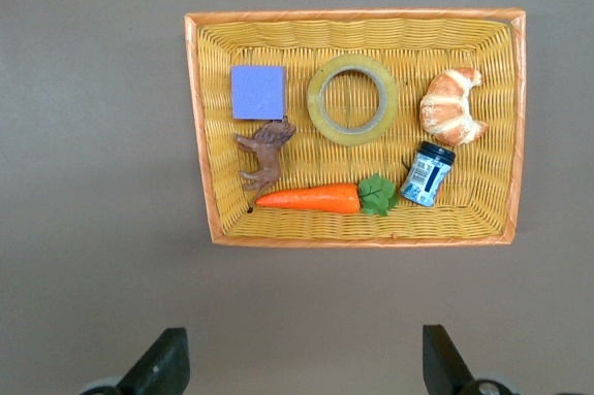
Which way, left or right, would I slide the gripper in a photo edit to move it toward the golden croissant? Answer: right
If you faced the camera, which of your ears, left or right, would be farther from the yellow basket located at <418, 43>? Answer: right
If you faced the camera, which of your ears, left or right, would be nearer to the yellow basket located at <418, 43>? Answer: left
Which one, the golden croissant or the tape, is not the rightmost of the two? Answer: the tape
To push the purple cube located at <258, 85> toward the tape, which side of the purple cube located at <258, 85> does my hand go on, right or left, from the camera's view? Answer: left
